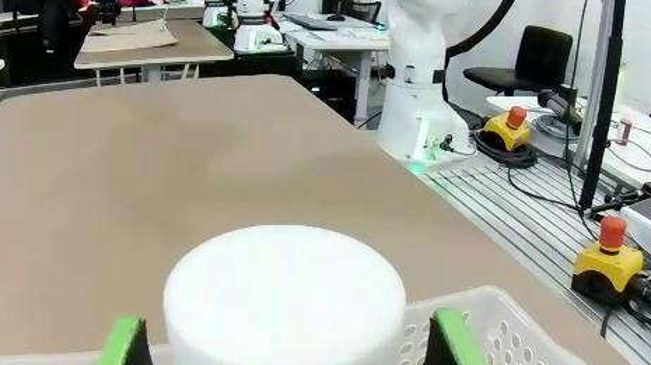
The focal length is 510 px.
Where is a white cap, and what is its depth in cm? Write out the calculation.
Position in the image: (284, 315)
Opposite edges: (167, 323), (402, 323)
Size in the image = 402 - 167 = 235 px
True size ≈ 5.1 cm
Depth = focal length · true size / size in the image = 510 · 5.1 / 235 = 11.1 cm
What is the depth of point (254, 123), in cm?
75.5
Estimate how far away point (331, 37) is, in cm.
210.0
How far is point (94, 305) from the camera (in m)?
0.356
